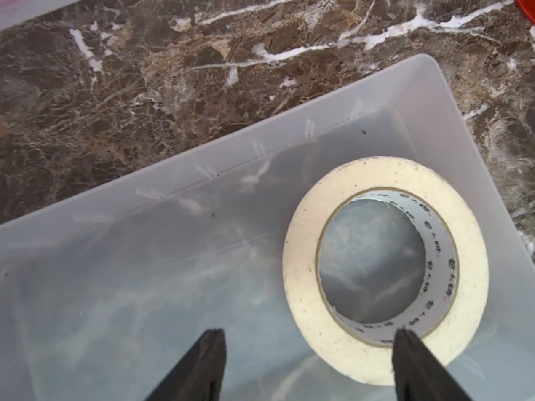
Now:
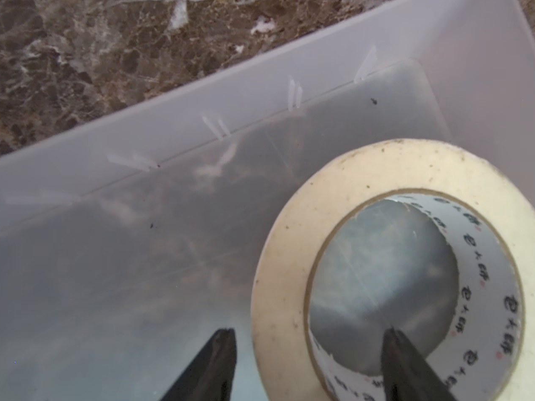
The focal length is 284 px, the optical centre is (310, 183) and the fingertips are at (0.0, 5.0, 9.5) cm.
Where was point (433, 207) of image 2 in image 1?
[401, 202]
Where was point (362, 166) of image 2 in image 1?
[351, 172]
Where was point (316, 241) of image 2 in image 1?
[322, 219]
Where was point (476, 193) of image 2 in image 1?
[425, 190]
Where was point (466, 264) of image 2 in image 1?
[429, 244]
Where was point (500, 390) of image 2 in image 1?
[443, 317]
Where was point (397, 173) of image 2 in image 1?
[374, 177]
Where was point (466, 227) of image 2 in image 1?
[423, 215]
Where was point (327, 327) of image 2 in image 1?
[331, 288]
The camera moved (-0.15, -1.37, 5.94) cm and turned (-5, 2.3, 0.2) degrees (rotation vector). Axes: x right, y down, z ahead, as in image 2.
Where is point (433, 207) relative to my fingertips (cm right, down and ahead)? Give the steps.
Match in image 1: (401, 202)
Lens distortion: small
Without the rotation = (401, 202) rotated by (5, -2.3, -0.2) degrees = (388, 177)
Parallax in x = 388 - 433 = -45 px
Pixels from centre = 388 - 310 = 78 px
Depth = (focal length * move right - pixels from centre * move ahead) / parallax = (284 * (-0.15) - 78 * 5.94) / (-45) = (-42.6 - 463.32) / (-45) = -505.92 / (-45) = 11.2 cm
Right of the camera = (x - centre x) * depth / focal length = (433 - 310) * 11.2 / 284 = 4.9 cm
Down from the camera = (y - centre y) * depth / focal length = (207 - 183) * 11.2 / 284 = 0.9 cm
From the fingertips = (right, down, depth) - fingertips = (4.9, 0.9, 11.2) - (0.0, 5.0, 9.5) = (4.9, -4.1, 1.7) cm
Would the fingertips close on that exact spot? no
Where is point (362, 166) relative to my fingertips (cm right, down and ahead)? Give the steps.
Match in image 1: (351, 172)
Lens distortion: small
Without the rotation = (351, 172) rotated by (5, -2.3, -0.2) degrees = (340, 147)
Parallax in x = 340 - 362 = -22 px
Pixels from centre = 340 - 310 = 30 px
Depth = (focal length * move right - pixels from centre * move ahead) / parallax = (284 * (-0.15) - 30 * 5.94) / (-22) = (-42.6 - 178.2) / (-22) = -220.8 / (-22) = 10.0 cm
Right of the camera = (x - centre x) * depth / focal length = (362 - 310) * 10.0 / 284 = 1.8 cm
Down from the camera = (y - centre y) * depth / focal length = (166 - 183) * 10.0 / 284 = -0.6 cm
From the fingertips = (right, down, depth) - fingertips = (1.8, -0.6, 10.0) - (0.0, 5.0, 9.5) = (1.8, -5.6, 0.5) cm
Would the fingertips close on that exact spot? no
